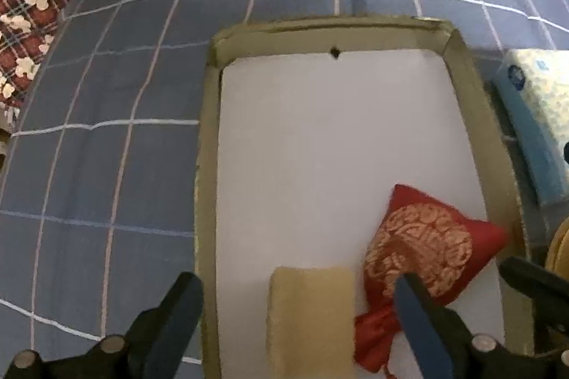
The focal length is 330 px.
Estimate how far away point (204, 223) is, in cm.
19.6
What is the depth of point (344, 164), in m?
0.23
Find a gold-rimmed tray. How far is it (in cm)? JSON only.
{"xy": [208, 202], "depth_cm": 20.8}
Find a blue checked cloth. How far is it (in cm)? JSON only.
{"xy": [92, 159], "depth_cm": 25.4}
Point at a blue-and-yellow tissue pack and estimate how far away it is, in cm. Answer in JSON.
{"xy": [555, 116], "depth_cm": 19.1}
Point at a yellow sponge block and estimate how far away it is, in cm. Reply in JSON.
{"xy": [311, 326], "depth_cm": 14.9}
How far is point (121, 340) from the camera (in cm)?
7.2
